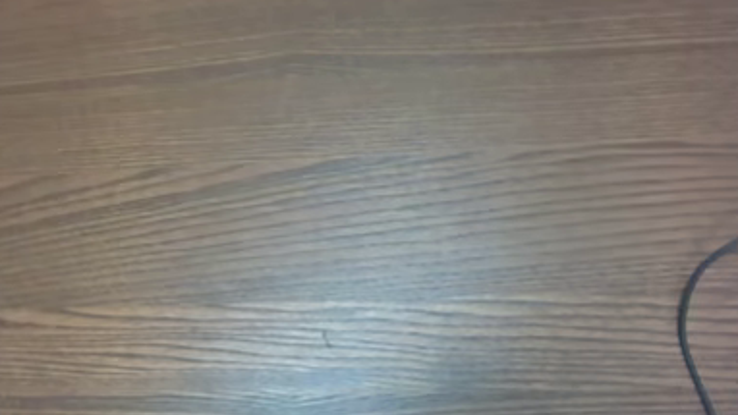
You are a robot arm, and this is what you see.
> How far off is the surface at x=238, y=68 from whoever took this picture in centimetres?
~55.7 cm.
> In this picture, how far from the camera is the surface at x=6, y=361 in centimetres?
~48.8 cm.
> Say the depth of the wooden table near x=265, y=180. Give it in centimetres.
~52.8 cm.
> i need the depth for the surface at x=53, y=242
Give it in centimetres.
~51.6 cm.
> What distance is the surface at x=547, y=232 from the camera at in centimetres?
~51.2 cm.
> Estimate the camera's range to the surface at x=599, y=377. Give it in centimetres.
~48.1 cm.
